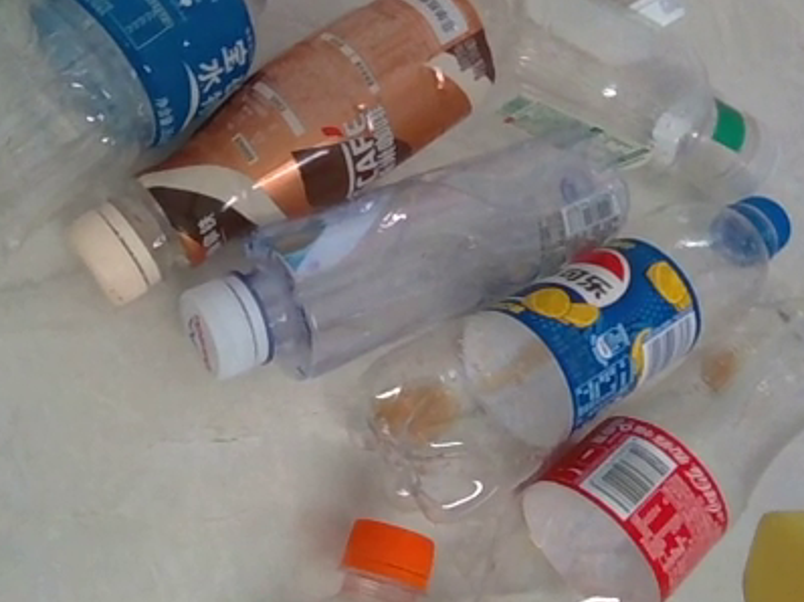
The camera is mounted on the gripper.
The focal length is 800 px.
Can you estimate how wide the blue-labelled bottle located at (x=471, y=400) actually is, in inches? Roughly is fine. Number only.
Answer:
2
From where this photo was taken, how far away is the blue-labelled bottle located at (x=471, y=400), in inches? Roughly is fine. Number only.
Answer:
11
